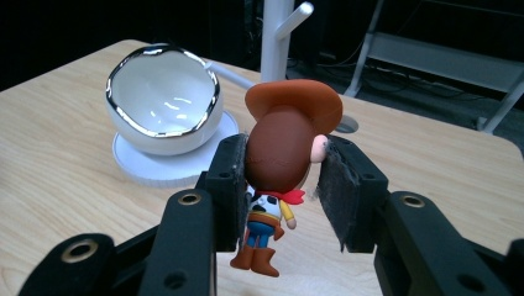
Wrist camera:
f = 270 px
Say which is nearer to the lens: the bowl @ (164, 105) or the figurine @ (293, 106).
figurine
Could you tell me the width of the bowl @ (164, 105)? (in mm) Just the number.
124
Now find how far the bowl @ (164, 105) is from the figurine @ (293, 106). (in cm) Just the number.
29.9
